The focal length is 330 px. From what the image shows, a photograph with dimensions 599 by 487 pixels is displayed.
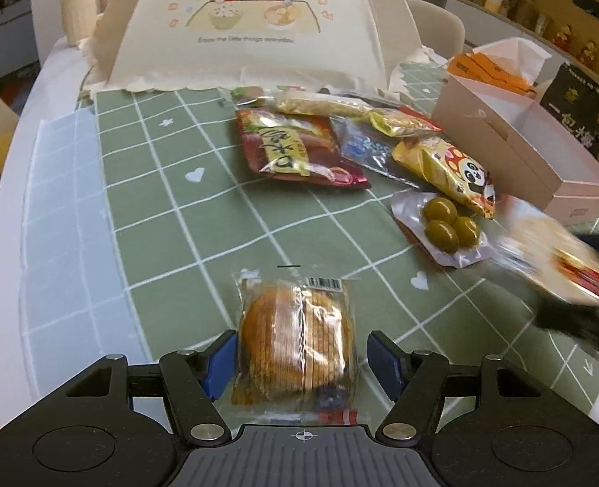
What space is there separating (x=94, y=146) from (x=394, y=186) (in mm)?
282

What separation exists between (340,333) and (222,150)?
18.9cm

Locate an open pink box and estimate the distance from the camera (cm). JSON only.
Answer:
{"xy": [519, 144], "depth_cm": 25.1}

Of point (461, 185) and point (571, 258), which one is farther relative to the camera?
point (461, 185)

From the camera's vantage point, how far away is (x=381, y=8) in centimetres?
54.4

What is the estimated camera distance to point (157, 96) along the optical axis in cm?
32.5

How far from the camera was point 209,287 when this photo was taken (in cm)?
18.3

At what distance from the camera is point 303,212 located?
230mm

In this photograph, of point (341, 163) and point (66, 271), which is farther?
point (341, 163)

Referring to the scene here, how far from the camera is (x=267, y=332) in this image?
5.53 inches

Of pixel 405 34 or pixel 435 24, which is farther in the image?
pixel 435 24

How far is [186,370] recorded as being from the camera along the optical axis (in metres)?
0.084

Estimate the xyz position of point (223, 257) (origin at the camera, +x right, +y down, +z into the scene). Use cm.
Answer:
(-4.7, 0.9, 19.7)

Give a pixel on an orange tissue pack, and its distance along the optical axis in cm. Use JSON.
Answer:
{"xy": [493, 66], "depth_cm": 43.8}

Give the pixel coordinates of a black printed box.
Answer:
(598, 131)

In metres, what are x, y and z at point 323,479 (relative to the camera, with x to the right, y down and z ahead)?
(0.004, 0.041, 0.046)

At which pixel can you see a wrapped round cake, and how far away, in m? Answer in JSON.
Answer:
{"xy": [297, 341], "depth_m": 0.139}

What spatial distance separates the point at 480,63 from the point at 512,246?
479 mm

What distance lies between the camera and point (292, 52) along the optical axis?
356 mm

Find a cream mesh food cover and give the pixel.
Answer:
(249,31)

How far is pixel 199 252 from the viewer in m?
0.197

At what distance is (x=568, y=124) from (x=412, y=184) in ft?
1.394
